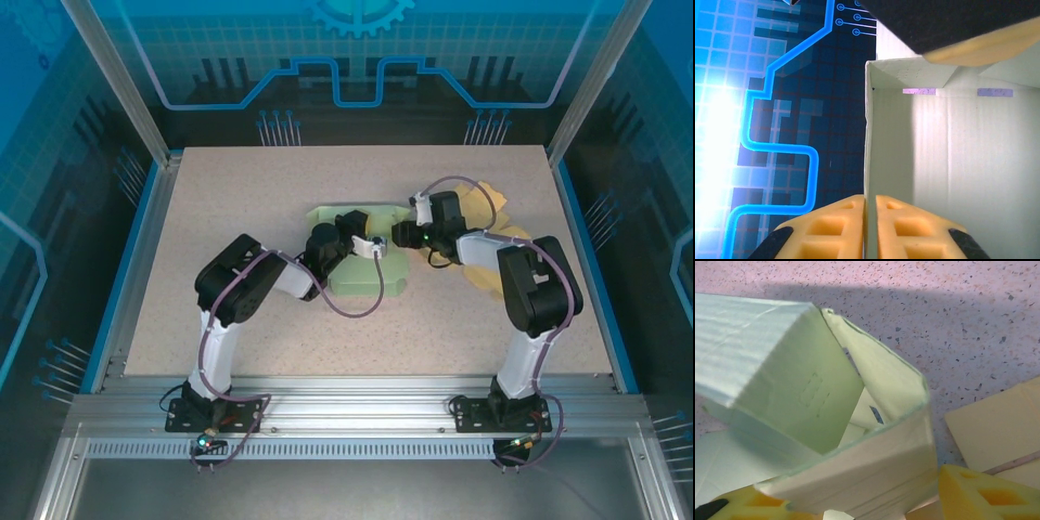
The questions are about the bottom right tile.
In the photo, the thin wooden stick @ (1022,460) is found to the right of the gripper.
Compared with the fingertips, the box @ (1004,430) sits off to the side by 0.068 m right.
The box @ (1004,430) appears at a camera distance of 0.123 m.
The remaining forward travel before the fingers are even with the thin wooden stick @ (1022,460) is 0.021 m.
